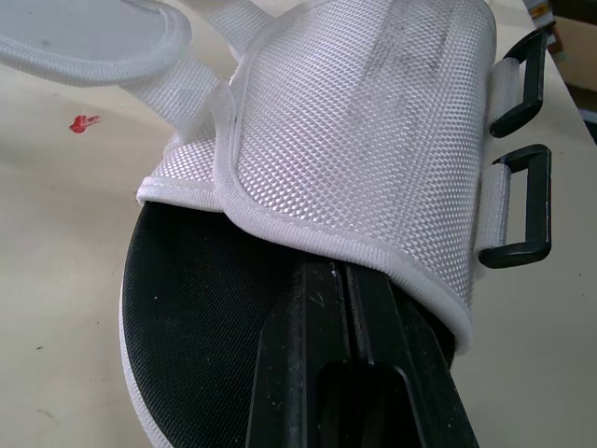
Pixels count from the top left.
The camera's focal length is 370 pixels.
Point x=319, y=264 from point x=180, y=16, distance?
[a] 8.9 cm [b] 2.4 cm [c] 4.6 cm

[a] 8.9 cm

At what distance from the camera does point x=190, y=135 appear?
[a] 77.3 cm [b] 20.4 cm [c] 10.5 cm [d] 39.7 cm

[c] 10.5 cm

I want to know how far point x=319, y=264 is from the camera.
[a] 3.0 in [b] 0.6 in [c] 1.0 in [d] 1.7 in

[a] 3.0 in

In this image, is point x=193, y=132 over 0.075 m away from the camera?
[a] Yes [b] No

[a] Yes

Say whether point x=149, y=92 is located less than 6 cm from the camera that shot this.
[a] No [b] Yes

[a] No

